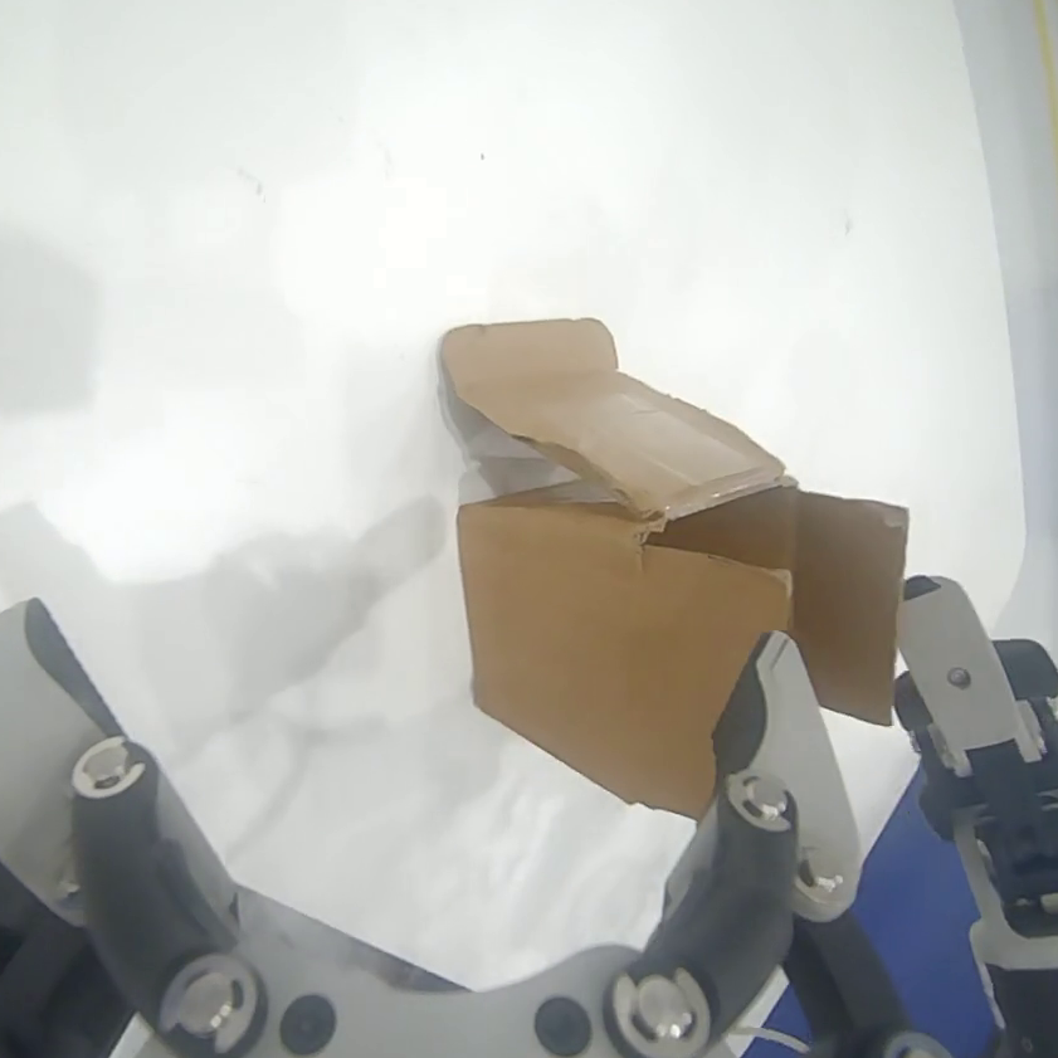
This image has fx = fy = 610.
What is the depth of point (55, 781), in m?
0.08
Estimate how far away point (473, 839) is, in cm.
25.9
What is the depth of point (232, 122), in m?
0.15
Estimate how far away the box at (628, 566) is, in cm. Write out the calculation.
True size ≈ 13.1 cm
Endpoints: (463, 582), (904, 541)
Size in pixels = √((904 − 463)² + (582 − 541)²) = 443 px
Distance = focal length × true size ÷ size in pixels = 610 × 13.1 ÷ 443 = 18.0 cm
